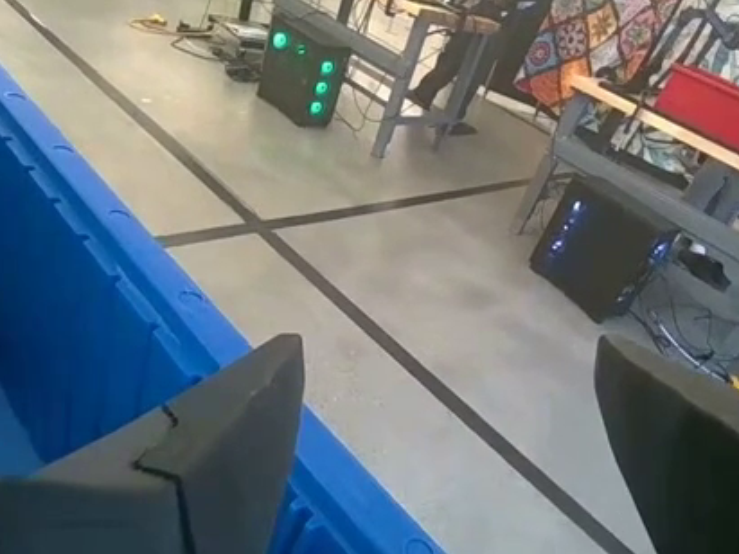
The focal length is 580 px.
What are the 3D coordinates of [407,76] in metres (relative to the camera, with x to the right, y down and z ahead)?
(0.203, -1.063, 3.058)

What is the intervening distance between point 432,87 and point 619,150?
3.985ft

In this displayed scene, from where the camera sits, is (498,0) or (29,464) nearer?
(29,464)

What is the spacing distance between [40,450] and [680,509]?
387 mm

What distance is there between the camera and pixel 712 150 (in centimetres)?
222.1

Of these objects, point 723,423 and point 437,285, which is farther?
point 437,285

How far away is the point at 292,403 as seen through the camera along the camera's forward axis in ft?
0.335

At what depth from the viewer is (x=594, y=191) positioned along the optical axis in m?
2.465

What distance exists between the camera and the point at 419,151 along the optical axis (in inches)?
140.81

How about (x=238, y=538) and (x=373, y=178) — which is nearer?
(x=238, y=538)

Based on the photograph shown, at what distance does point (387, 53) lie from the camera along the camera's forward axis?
10.158 ft

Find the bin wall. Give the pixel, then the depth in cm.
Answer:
(35,193), 28.8 cm

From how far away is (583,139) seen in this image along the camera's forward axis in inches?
111.24

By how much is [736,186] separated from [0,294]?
2700 millimetres

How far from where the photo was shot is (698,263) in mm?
2646

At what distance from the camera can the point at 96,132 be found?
255.2 centimetres

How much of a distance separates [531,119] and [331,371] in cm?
401.8

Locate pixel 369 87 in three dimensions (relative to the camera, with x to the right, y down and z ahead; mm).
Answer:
(4, -1207, 3680)
